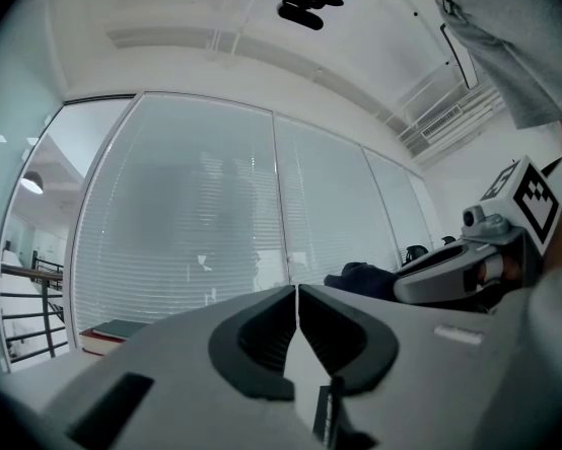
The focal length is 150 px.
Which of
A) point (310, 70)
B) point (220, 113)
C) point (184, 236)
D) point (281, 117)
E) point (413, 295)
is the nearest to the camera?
point (413, 295)

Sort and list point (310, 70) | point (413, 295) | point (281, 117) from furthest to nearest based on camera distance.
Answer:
1. point (310, 70)
2. point (281, 117)
3. point (413, 295)

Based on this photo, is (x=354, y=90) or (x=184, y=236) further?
(x=354, y=90)

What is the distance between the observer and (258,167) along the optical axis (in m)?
0.52

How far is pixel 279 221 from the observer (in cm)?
49.2

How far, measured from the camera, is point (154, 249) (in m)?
0.33

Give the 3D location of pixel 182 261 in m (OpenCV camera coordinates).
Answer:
(-0.250, 0.097, 0.354)

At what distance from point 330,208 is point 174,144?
62.2cm

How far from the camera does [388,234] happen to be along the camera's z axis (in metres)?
0.73

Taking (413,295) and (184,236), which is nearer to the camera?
(413,295)

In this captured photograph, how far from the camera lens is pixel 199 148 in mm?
450

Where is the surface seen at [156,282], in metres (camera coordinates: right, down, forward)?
(-0.305, 0.145, 0.315)

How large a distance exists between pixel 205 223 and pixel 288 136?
0.52 metres

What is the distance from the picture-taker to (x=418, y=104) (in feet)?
3.63

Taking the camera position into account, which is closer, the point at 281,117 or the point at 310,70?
the point at 281,117

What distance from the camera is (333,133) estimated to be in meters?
0.75

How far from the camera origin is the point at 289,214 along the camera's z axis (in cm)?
51.6

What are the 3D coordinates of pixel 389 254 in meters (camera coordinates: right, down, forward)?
(0.558, 0.166, 0.690)

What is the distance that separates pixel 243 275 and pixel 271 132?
0.57 metres

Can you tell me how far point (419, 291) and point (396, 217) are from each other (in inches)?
36.30

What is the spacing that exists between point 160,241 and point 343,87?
5.656ft

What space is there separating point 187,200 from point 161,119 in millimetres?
369

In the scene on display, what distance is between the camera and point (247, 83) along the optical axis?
0.66 metres
